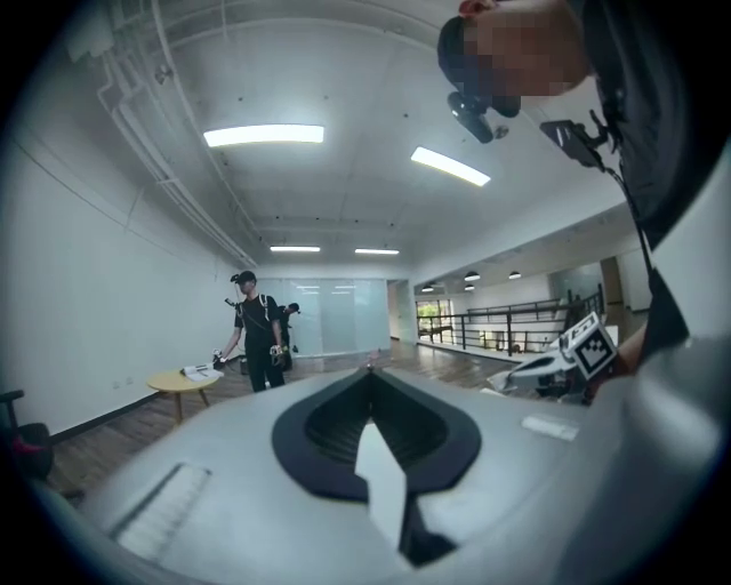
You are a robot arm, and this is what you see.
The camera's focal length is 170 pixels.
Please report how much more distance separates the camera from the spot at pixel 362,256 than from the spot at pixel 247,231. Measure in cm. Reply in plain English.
Roughly 185 centimetres.
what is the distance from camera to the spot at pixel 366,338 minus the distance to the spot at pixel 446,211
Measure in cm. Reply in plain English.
Roughly 95 centimetres farther from the camera.
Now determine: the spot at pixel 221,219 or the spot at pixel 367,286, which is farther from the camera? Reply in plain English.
My answer is the spot at pixel 367,286.
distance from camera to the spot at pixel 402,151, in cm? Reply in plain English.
It's 226 centimetres away.
